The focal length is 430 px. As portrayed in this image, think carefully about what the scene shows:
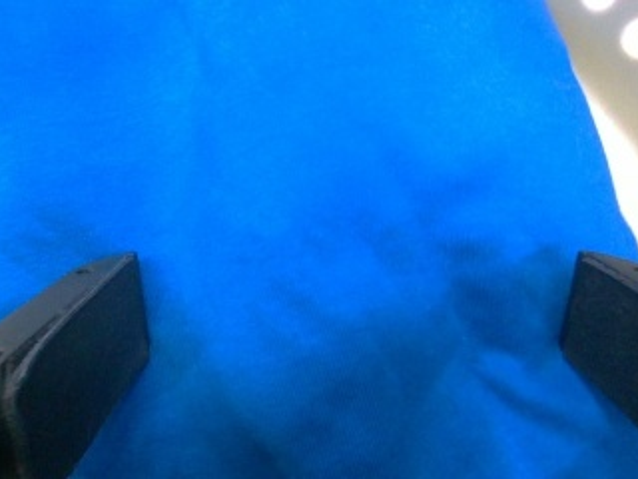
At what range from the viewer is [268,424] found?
0.258 ft

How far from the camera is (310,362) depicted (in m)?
0.079

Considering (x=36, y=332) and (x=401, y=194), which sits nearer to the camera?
(x=36, y=332)

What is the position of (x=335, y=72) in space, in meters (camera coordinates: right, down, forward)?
(0.003, -0.031, 0.080)

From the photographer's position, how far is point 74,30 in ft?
0.270

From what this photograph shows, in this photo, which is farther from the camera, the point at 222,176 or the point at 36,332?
the point at 222,176

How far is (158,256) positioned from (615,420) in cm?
9.4

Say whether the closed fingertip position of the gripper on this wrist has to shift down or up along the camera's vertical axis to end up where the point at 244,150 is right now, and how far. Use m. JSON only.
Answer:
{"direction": "up", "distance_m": 0.024}

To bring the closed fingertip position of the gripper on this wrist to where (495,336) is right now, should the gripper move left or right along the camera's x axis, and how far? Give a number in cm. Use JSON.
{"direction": "right", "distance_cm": 2.7}

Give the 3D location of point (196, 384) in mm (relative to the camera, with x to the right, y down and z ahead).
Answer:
(-23, 27, 80)

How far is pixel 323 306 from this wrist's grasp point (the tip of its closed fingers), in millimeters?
35

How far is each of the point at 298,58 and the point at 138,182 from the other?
0.038 meters

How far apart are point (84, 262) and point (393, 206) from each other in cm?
5.9

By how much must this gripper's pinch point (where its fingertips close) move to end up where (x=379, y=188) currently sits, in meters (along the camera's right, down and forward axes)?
(0.004, -0.017, -0.032)

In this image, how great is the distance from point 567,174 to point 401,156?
3.4 centimetres

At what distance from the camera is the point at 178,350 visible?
0.081 m

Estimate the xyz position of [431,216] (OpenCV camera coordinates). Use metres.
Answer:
(0.021, -0.004, 0.083)

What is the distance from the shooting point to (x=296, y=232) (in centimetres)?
8.0

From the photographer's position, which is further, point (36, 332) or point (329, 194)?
point (329, 194)

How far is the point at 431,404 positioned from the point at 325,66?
6.6 cm

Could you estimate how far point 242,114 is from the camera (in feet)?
0.264

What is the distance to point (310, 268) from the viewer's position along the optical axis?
0.262 feet

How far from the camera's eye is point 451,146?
82 millimetres

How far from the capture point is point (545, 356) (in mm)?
85
